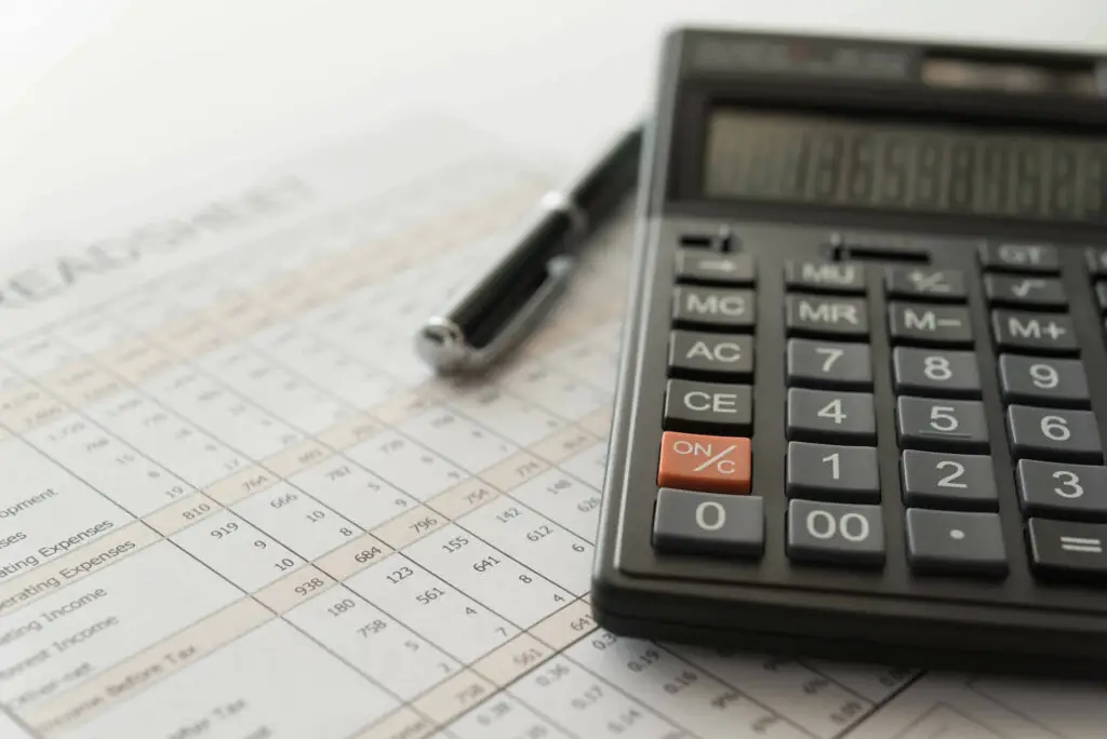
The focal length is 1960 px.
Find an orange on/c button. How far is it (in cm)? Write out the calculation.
Pixel: (704, 462)
Opposite edges: (661, 458), (749, 467)
Size in pixels = sqrt((749 - 661)^2 + (467 - 458)^2) = 88 px
Real size: about 1.4 cm
Distance = focal length * real size / size in pixels = 1960 * 1.4 / 88 = 31.2 cm
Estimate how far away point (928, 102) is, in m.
0.398
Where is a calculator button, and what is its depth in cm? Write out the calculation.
Pixel: (708, 523)
Opposite edges: (653, 518), (764, 528)
Size in pixels = sqrt((764 - 653)^2 + (528 - 518)^2) = 111 px
Real size: about 1.7 cm
Distance = focal length * real size / size in pixels = 1960 * 1.7 / 111 = 30.0 cm
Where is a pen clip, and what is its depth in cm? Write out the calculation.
Pixel: (508, 334)
Opposite edges: (431, 363), (575, 263)
Size in pixels = sqrt((575 - 431)^2 + (363 - 263)^2) = 175 px
Real size: about 3.4 cm
Distance = focal length * real size / size in pixels = 1960 * 3.4 / 175 = 38.1 cm
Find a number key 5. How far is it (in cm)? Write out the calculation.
Pixel: (941, 425)
Opposite edges: (895, 419), (986, 429)
Size in pixels = sqrt((986 - 895)^2 + (429 - 419)^2) = 92 px
Real size: about 1.5 cm
Distance = focal length * real size / size in pixels = 1960 * 1.5 / 92 = 32.0 cm
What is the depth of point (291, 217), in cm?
42.8
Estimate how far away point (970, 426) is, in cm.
32.8
